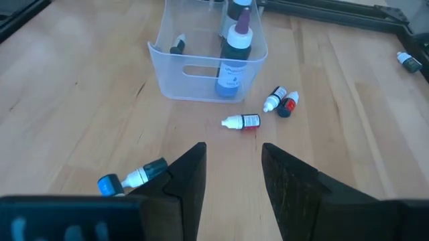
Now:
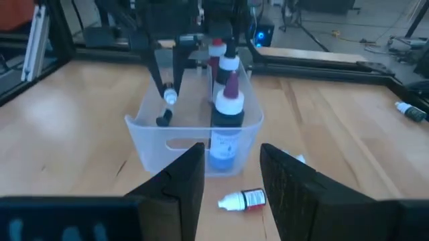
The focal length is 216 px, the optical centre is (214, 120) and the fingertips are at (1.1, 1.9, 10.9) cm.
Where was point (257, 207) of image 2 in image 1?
[252, 128]
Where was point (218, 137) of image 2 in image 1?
[226, 68]
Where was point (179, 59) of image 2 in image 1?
out of view
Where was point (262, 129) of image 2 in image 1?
[265, 64]
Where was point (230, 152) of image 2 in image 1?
[235, 83]
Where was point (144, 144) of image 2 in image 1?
[162, 69]
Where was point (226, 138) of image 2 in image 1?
[233, 70]
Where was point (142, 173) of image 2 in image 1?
[159, 95]
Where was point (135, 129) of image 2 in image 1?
[156, 54]
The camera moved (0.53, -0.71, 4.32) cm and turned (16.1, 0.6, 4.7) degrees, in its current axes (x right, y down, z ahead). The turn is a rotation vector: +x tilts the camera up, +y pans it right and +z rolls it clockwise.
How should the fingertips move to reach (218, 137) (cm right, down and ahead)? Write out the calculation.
Match in image 1: (226, 68)
Lens distortion: small
Without the rotation = (226, 68) rotated by (-16.1, -0.6, -4.7) degrees = (222, 129)
Disparity in y = 129 − 137 = -8 px, too small to triangulate
Depth ≈ 21.2 cm
Right of the camera = (x − centre x) × depth / focal length = (218 − 214) × 21.2 / 216 = 0.4 cm
Down from the camera = (y − centre y) × depth / focal length = (137 − 120) × 21.2 / 216 = 1.7 cm
From the fingertips = (right, down, depth) − fingertips = (0.4, 1.7, 21.2) − (1.1, 1.9, 10.9) = (-0.7, -0.2, 10.3) cm
Would the fingertips close on that exact spot? no
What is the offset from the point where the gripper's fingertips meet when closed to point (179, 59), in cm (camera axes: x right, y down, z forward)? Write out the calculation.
Match in image 1: out of view, so can't triangulate
Depth ≈ 29.0 cm
Right of the camera = (x − centre x) × depth / focal length = (179 − 214) × 29.0 / 216 = -4.7 cm
Down from the camera = (y − centre y) × depth / focal length = (59 − 120) × 29.0 / 216 = -8.2 cm
From the fingertips = (right, down, depth) − fingertips = (-4.7, -8.2, 29.0) − (1.1, 1.9, 10.9) = (-5.8, -10.1, 18.1) cm
Would the fingertips close on that exact spot? no
